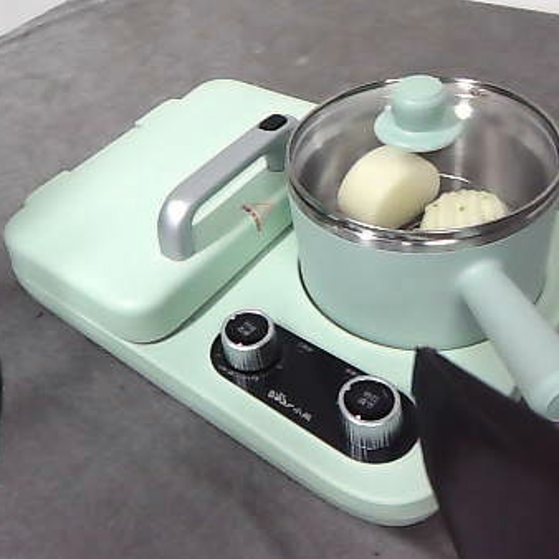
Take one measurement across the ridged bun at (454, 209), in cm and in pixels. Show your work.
Actual size ≈ 4.4 cm
Opposite edges: (423, 217), (500, 200)
Size in pixels = sqrt((500 - 423)^2 + (217 - 200)^2) = 79 px
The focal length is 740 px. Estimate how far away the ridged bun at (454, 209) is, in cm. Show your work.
Distance = focal length * actual size / size in pixels = 740 * 4.4 / 79 = 41.2 cm
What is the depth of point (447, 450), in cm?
10.5
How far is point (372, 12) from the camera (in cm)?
90.2
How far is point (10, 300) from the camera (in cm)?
61.4
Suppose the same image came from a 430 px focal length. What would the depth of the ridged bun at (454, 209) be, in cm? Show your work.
Distance = focal length * actual size / size in pixels = 430 * 4.4 / 79 = 23.9 cm
